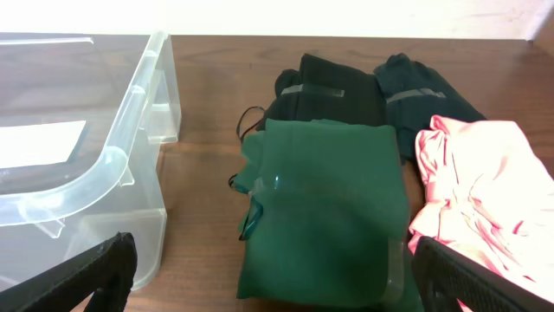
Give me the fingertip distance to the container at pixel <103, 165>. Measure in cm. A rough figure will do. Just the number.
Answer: 10
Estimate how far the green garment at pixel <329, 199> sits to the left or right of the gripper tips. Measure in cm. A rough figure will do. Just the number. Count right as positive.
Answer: 4
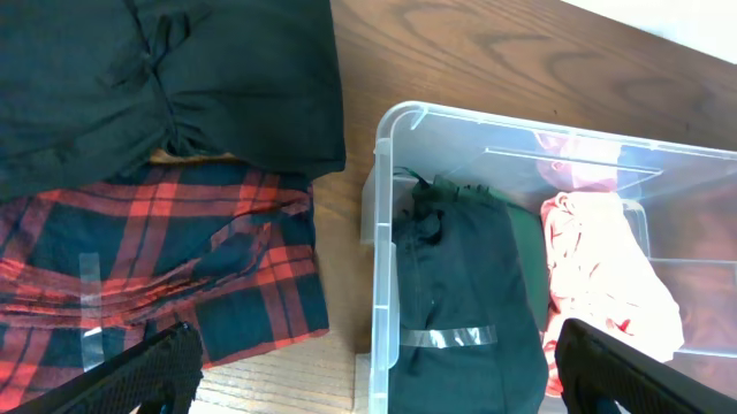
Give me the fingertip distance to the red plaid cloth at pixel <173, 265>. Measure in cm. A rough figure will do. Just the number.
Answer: 25
